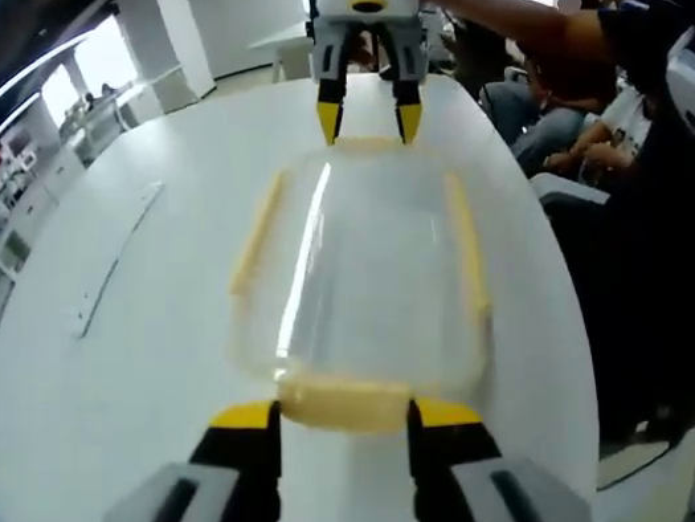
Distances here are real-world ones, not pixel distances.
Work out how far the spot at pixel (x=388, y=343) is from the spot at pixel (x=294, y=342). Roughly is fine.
0.08 m.
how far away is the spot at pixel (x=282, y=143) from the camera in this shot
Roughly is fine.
0.41 m.
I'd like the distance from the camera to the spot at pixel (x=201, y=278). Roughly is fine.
0.27 m.
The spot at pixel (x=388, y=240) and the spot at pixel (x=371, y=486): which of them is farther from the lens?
The spot at pixel (x=388, y=240).
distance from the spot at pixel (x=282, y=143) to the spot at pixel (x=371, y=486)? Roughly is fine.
0.45 m.
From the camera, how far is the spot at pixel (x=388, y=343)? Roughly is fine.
0.21 m.
